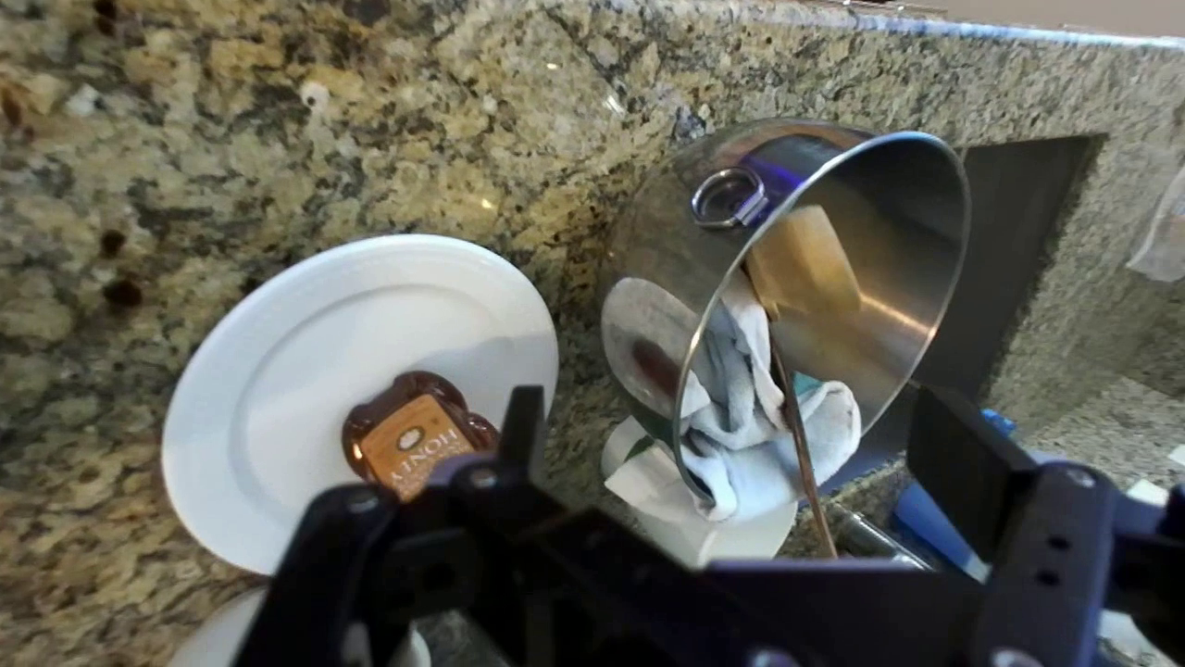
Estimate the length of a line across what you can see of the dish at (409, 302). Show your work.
Physical size ≈ 18.1 cm
Edges: (167, 487), (523, 275)
Size in the image = √((523 − 167)² + (487 − 275)²) = 414 px
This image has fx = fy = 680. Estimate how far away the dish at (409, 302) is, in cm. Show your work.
Distance from the camera = focal length × physical size / size in the image = 680 × 18.1 / 414 = 29.7 cm
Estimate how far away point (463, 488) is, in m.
0.112
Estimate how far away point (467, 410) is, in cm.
34.5
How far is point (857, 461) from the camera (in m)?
0.768
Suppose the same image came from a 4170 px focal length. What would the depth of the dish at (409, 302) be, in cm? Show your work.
Distance from the camera = focal length × physical size / size in the image = 4170 × 18.1 / 414 = 182.3 cm
